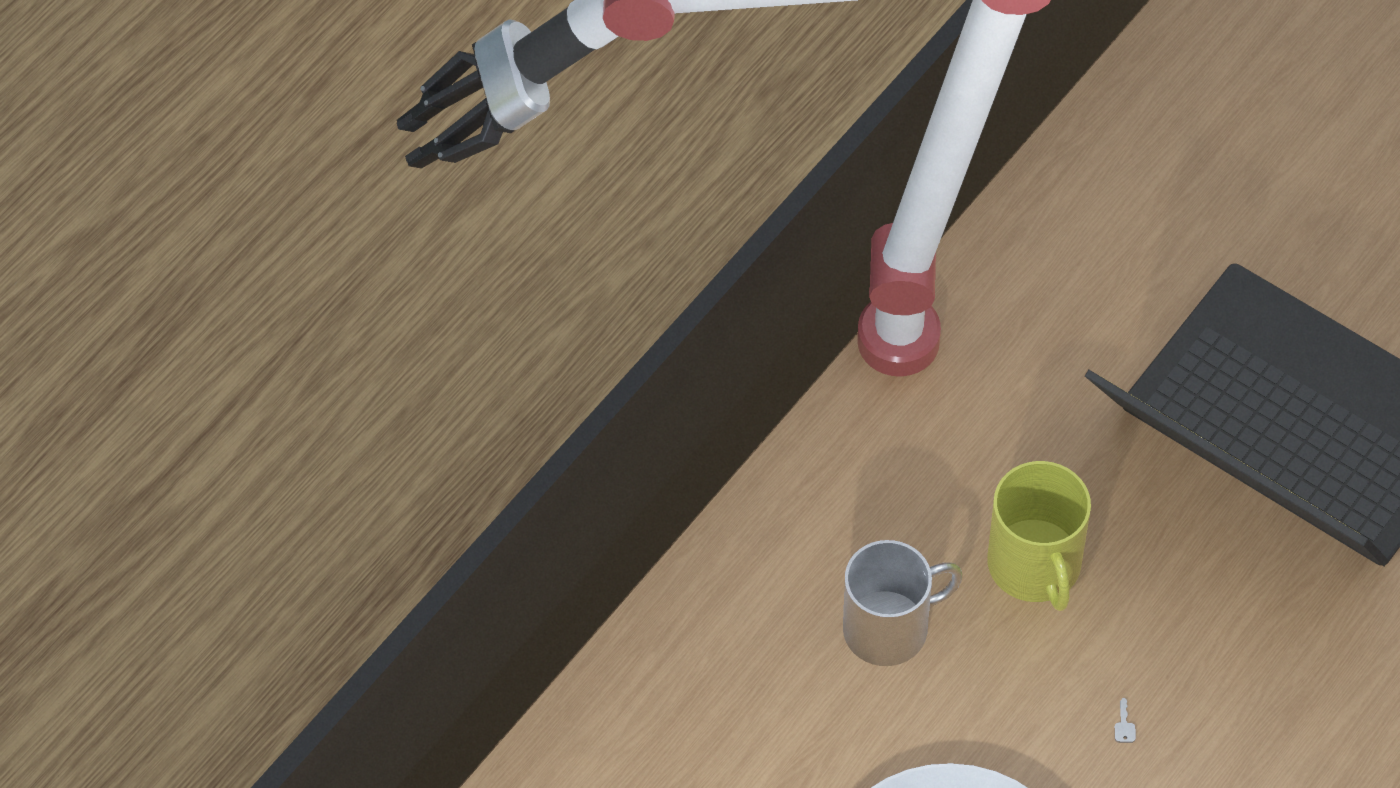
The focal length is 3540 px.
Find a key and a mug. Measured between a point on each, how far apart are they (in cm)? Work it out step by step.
Key: pixel (1124, 726), depth ≈ 334.8 cm
Mug: pixel (1038, 532), depth ≈ 345.5 cm
Gap across the image ≈ 19.3 cm
Depth gap = 345.5 - 334.8 = 10.7 cm
Straight-line distance = √(gap across the image² + depth gap²) = √(19.3² + 10.7²) = 22.1 cm
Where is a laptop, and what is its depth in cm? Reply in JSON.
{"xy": [1282, 408], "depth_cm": 351.4}
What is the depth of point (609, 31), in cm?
314.6
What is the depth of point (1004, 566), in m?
3.388
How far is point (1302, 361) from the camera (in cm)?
354.1
